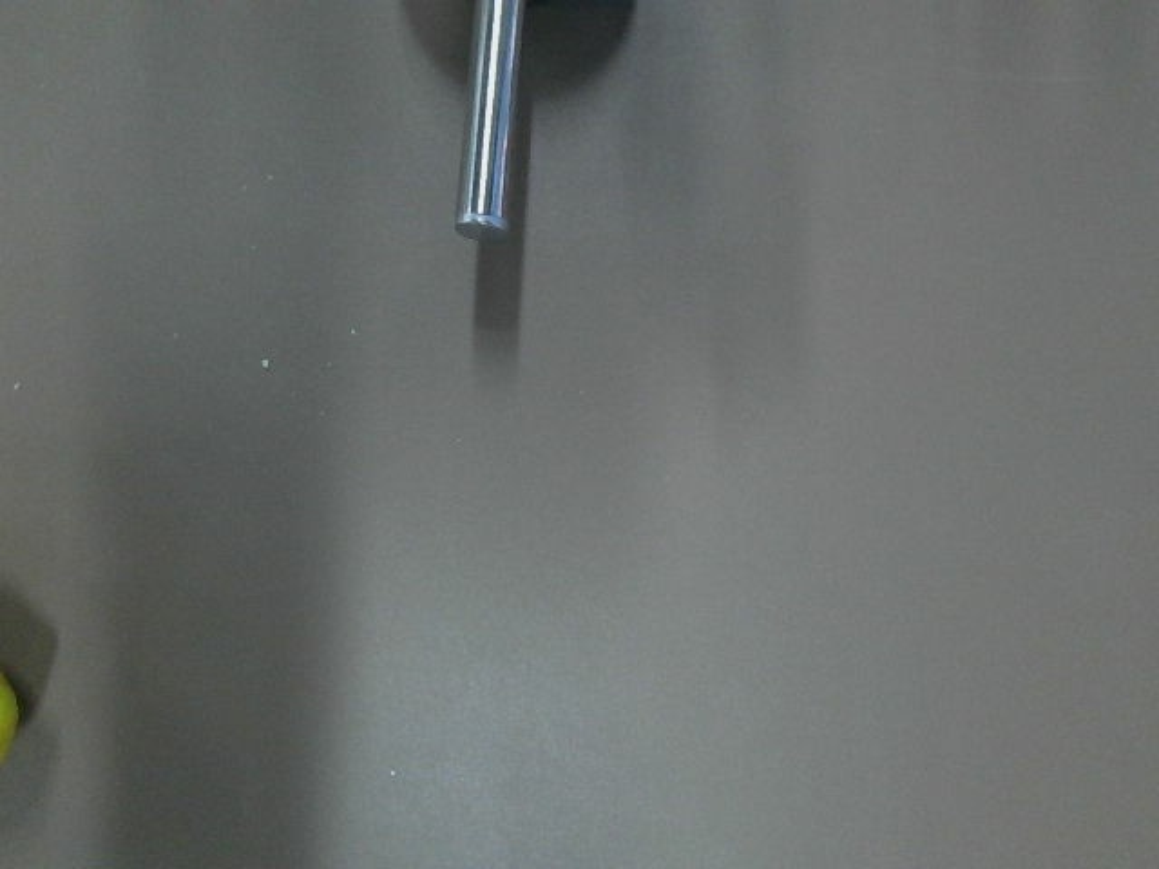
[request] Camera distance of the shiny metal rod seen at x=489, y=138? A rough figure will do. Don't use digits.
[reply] two hundred ninety-four millimetres
